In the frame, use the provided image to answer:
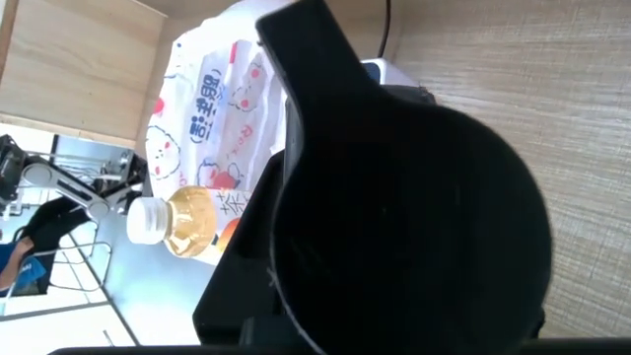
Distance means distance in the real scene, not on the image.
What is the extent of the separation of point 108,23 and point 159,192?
19.41 inches

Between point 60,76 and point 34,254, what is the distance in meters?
2.285

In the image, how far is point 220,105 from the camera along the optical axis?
1.507ft

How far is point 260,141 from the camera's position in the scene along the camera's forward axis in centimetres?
44.5

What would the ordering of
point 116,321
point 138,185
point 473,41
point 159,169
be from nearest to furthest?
point 473,41 → point 159,169 → point 138,185 → point 116,321

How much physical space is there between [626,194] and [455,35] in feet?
0.591

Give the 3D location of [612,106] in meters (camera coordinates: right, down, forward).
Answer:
(0.202, -0.047, 0.215)

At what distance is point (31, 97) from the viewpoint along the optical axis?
24.32 inches

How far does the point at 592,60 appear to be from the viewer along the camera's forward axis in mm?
225

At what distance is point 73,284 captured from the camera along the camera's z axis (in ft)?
8.496

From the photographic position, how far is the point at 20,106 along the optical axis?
61.1 centimetres

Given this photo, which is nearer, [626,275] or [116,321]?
[626,275]

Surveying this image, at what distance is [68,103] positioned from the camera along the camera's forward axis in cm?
66.1

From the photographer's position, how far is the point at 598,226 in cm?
21.2

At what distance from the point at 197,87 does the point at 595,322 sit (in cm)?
48.6

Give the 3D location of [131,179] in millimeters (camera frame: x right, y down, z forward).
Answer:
(-1125, 24, 1961)

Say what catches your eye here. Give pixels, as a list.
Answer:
- scanner (380, 72)

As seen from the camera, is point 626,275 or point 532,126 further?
point 532,126
